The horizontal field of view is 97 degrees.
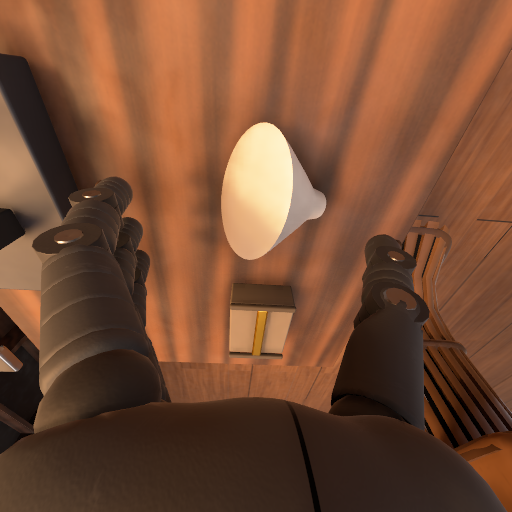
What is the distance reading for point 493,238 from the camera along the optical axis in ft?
3.467

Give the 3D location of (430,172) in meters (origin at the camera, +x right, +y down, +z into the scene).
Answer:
(0.126, -0.060, 0.163)

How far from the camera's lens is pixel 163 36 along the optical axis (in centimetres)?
11.9

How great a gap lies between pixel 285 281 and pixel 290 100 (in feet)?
0.490

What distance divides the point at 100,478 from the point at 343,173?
0.591ft

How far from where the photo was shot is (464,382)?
558mm

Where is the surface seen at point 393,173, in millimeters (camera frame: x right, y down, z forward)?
(99, -60, 163)

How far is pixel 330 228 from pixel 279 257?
0.167 ft

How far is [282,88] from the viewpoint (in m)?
0.133

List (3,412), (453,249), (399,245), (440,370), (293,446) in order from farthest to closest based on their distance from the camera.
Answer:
(453,249), (3,412), (440,370), (399,245), (293,446)

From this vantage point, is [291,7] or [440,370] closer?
[291,7]

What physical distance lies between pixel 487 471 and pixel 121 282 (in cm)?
55.7

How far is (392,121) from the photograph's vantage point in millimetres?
143

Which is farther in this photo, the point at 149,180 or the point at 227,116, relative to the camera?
the point at 149,180

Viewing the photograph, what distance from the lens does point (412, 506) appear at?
2.8 centimetres

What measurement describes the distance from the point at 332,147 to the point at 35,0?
0.174 m

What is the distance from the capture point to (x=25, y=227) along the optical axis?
0.158m

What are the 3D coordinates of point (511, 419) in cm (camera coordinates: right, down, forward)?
(57.0, 36.5, 50.3)

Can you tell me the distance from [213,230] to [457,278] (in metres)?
1.516

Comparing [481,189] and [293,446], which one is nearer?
[293,446]

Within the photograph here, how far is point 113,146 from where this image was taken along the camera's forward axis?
5.93 inches

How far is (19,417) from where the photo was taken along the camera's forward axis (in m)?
0.838

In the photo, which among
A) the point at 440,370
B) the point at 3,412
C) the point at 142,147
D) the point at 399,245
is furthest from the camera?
the point at 3,412
